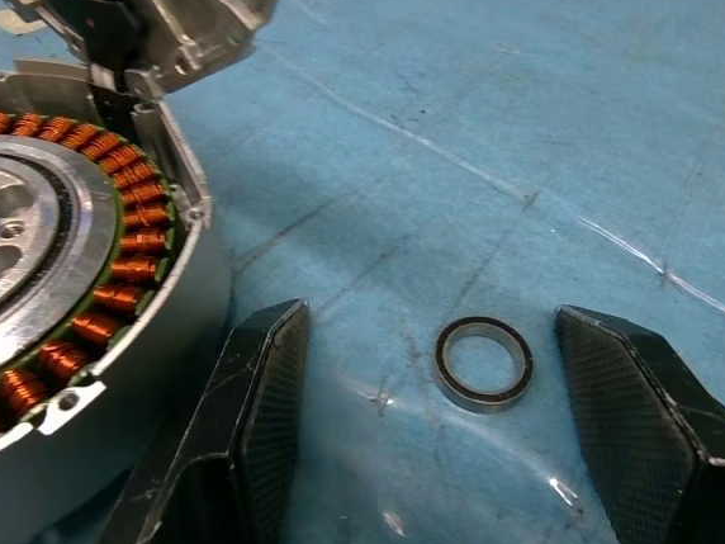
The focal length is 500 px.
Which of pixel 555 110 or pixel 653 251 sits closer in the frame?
pixel 653 251

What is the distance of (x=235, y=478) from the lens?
6.1 centimetres

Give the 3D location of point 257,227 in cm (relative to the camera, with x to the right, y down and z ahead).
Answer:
(-2.6, -1.1, 12.5)

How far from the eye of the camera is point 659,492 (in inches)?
2.57

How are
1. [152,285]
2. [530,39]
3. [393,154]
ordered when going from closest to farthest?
[152,285] → [393,154] → [530,39]

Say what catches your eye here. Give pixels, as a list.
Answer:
- small thin metal ring (482, 363)

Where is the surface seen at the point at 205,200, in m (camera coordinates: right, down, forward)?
(-0.028, -0.013, 0.091)

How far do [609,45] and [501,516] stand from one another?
181 millimetres

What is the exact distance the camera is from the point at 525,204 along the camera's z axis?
131 millimetres

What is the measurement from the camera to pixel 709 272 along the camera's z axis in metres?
0.117

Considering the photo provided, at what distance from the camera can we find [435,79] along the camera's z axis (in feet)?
0.558

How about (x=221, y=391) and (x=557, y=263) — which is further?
(x=557, y=263)

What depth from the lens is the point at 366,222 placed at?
127mm

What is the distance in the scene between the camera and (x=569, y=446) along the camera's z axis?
0.093 meters

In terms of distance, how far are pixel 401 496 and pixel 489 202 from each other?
0.254 feet

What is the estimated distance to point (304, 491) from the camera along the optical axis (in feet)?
0.290

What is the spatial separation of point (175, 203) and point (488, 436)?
75 millimetres

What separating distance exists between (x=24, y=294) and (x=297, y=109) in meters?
0.100
